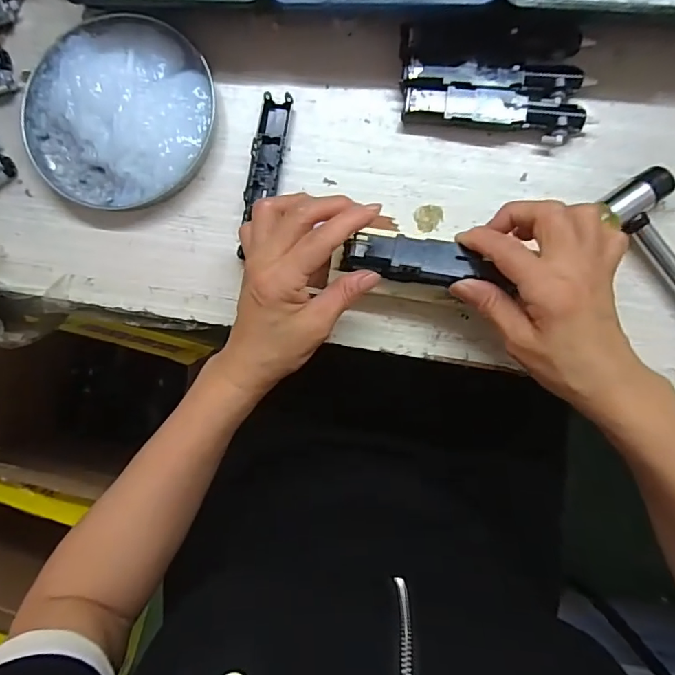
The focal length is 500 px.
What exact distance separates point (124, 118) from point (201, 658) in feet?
1.188

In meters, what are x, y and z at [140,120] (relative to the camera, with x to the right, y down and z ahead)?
(-0.140, -0.154, 0.334)

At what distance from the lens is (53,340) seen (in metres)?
0.788

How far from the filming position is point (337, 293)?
302 millimetres

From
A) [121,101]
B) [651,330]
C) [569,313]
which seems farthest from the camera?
[651,330]

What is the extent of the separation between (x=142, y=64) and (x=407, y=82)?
0.636 feet

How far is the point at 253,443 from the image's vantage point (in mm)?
370

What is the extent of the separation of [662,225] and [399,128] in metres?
0.194

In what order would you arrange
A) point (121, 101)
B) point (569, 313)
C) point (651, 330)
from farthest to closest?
point (651, 330) > point (121, 101) > point (569, 313)

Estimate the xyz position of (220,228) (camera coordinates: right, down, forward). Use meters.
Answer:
(-0.089, -0.082, 0.364)

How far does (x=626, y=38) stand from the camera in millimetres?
354

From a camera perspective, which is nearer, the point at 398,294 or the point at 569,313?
the point at 569,313

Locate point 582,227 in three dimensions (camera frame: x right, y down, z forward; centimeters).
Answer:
(13.8, -6.4, 29.6)

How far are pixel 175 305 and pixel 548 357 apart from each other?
25.1 cm

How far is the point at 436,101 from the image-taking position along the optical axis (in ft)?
1.129

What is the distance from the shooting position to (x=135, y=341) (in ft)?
2.230

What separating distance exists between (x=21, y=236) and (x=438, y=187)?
1.047 feet

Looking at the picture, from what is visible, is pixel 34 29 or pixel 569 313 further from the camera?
pixel 34 29

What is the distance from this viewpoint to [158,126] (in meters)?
0.336

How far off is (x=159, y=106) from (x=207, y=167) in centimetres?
5.3

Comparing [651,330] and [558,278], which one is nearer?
[558,278]

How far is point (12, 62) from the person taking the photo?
0.366 metres

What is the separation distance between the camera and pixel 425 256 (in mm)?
318
